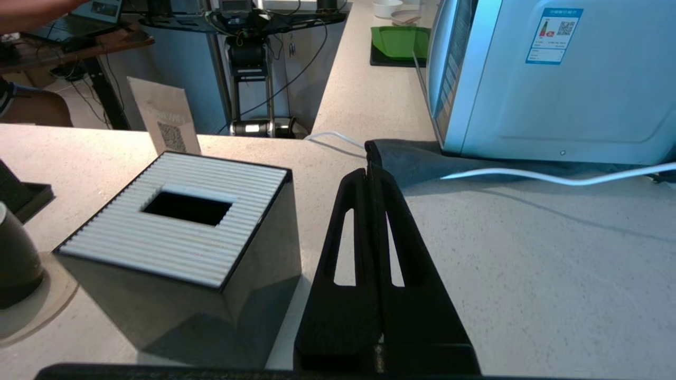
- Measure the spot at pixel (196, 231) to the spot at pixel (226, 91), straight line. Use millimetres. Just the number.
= 1557
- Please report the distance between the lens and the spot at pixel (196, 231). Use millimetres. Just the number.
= 247
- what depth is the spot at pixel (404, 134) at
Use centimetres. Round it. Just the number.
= 63
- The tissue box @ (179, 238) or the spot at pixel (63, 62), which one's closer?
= tissue box @ (179, 238)
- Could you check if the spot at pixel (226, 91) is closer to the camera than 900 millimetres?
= no
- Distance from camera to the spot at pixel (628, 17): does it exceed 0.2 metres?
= yes
